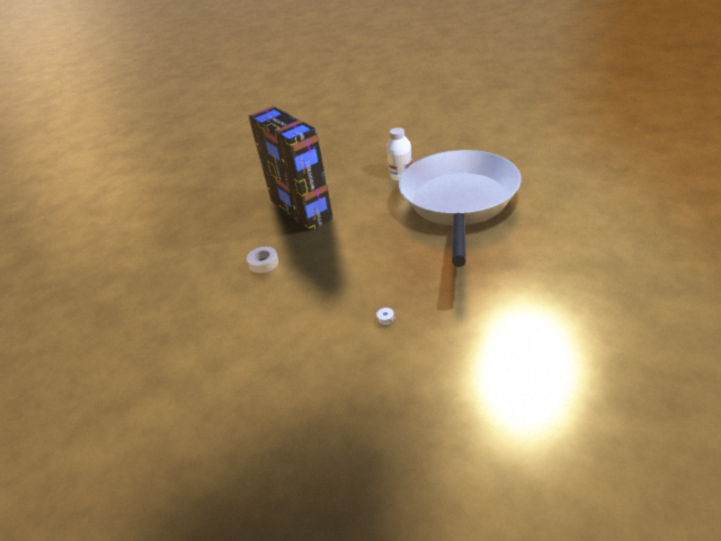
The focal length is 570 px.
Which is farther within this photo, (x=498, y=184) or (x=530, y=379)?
(x=498, y=184)

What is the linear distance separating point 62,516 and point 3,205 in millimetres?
961

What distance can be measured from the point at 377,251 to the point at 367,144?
434 millimetres

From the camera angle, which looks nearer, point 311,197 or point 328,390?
point 328,390

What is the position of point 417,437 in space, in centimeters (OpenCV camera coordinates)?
(7.4, 21.8, 74.4)

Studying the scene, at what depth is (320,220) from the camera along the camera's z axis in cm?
114.5

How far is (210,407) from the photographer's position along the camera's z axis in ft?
2.715

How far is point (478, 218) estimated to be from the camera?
1.071 meters

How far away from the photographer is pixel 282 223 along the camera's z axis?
1.176 m

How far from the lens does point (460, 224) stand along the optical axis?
39.44 inches

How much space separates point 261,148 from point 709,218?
842 millimetres

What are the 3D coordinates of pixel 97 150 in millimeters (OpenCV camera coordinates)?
(-729, -332, 1580)

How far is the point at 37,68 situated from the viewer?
227.0 cm

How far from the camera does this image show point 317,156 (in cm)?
106.8

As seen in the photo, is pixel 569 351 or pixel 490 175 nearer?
pixel 569 351

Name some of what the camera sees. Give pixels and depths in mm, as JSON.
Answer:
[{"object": "pan", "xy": [460, 191], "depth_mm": 1178}, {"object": "bottle", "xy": [398, 153], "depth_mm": 1207}, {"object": "box", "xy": [292, 166], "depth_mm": 1061}]

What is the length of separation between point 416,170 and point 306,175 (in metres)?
0.259

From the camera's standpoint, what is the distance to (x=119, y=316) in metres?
1.014
